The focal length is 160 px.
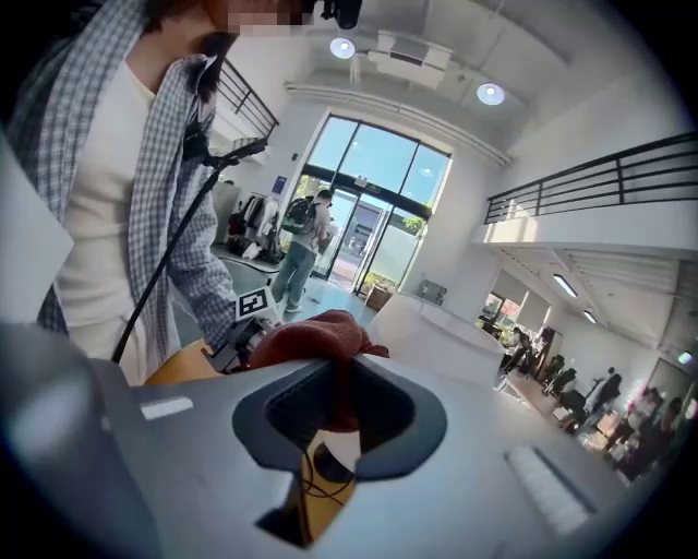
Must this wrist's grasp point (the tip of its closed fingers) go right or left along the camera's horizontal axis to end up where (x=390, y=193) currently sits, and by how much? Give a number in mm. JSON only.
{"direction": "right", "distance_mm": 1031}

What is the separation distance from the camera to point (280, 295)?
2.063 m

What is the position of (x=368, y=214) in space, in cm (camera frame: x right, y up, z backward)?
(51.4, 146.2, -383.6)

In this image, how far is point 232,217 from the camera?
3353mm

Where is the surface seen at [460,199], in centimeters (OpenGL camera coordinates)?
(260.4, 172.7, -313.0)

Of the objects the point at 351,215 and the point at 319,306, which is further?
the point at 351,215

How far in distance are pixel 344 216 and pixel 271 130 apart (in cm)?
305.6

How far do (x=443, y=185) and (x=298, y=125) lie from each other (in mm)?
3847

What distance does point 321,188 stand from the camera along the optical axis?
3669mm

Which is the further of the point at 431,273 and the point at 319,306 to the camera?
the point at 431,273

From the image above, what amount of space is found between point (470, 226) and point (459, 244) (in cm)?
50.1

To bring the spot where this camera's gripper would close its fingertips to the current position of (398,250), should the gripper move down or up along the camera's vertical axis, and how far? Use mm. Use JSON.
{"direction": "up", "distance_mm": 627}

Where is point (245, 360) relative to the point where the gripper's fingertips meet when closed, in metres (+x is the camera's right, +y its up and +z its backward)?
(-0.156, -0.086, -0.118)

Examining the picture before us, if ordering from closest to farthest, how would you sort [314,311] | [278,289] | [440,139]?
[278,289] < [314,311] < [440,139]

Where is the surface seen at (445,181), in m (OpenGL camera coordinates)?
(2.253, 2.125, -3.137)

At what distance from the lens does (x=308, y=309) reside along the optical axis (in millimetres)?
2411

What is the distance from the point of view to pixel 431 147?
3.248 metres

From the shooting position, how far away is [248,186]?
3.506 m

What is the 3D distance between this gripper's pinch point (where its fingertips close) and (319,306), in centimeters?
263.0

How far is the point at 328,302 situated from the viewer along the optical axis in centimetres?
293.6

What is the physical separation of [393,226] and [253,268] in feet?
10.331

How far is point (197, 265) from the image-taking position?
0.248m

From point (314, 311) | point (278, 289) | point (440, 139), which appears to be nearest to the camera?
point (278, 289)

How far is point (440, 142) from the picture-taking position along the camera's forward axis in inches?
118.00

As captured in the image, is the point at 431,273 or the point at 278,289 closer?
the point at 278,289

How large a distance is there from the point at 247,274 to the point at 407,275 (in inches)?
127.27

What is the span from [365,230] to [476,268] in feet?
9.157
